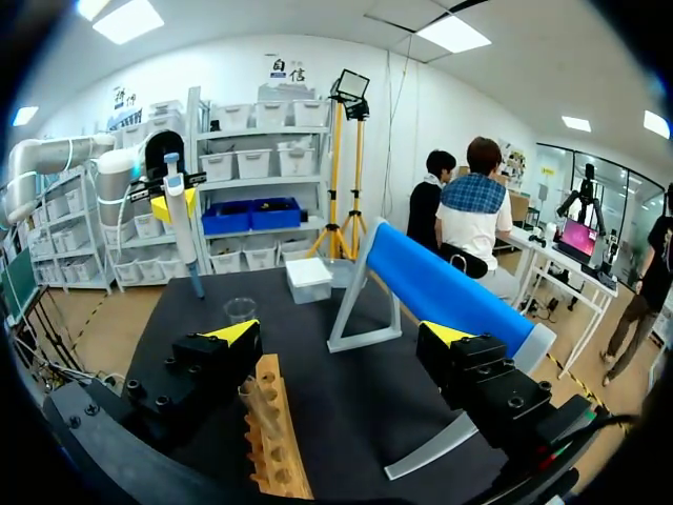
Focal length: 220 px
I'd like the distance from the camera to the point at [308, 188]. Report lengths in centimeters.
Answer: That's 234.6 centimeters.
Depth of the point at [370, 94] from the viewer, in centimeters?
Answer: Roughly 210.1 centimeters.
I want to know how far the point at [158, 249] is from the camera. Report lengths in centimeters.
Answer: Close to 171.9 centimeters.
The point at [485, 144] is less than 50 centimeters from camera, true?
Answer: no
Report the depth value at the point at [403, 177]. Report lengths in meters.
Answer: 2.635 meters from the camera.
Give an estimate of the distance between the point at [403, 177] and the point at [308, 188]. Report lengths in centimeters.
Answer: It comes to 119.8 centimeters.
